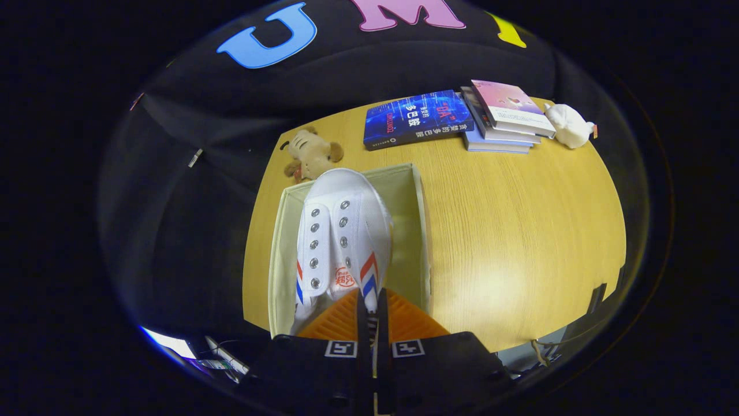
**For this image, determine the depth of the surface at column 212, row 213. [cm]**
Estimated at 65.2 cm.

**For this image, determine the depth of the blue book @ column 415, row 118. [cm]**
Estimated at 38.9 cm.

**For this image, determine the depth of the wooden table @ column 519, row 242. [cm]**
Estimated at 27.0 cm.

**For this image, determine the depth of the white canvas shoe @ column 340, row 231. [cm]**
Estimated at 14.6 cm.

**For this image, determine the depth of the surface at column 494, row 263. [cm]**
Estimated at 27.6 cm.

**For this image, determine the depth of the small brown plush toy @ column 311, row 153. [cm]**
Estimated at 45.0 cm.

